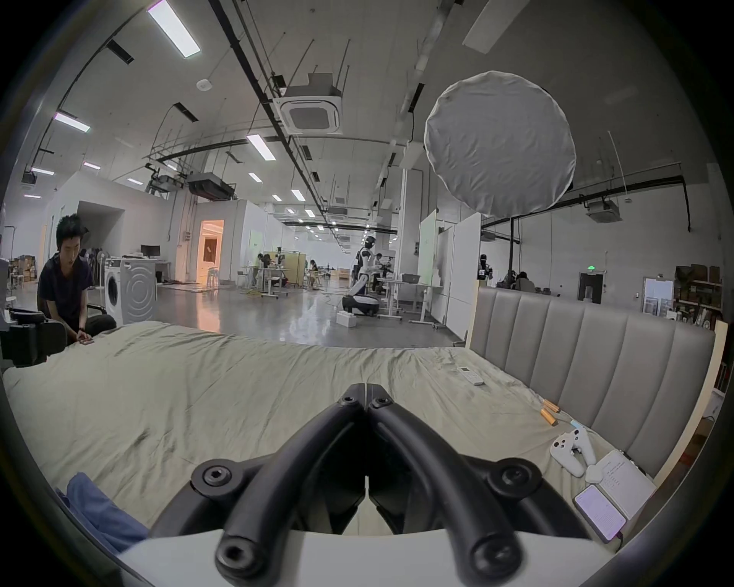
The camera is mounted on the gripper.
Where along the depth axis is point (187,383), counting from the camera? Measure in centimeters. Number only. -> 47.7
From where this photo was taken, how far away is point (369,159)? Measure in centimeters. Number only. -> 616.7
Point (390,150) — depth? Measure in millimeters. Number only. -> 5075
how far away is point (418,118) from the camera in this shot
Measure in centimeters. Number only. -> 387.2
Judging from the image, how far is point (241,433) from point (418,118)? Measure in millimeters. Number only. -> 5798
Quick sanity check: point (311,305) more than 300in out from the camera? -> no
